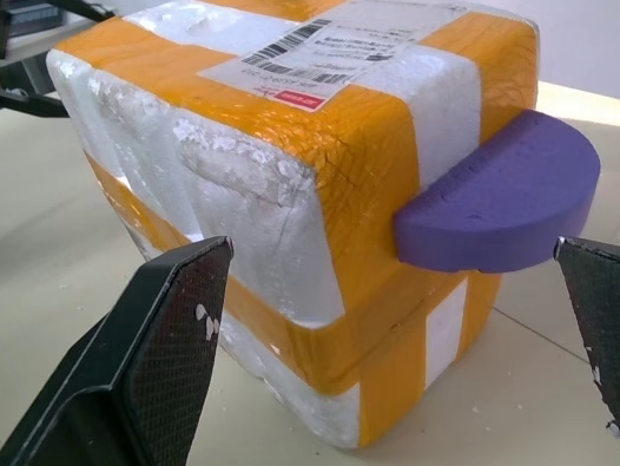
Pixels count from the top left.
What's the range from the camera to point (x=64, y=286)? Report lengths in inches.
Roughly 15.7 in
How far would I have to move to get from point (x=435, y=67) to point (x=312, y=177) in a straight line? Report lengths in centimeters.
Roughly 6.6 cm
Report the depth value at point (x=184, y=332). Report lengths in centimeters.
Roughly 7.5 cm
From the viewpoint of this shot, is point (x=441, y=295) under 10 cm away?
No
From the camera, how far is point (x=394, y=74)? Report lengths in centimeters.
Roughly 15.2 cm
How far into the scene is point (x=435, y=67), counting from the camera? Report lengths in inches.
Roughly 6.0 in
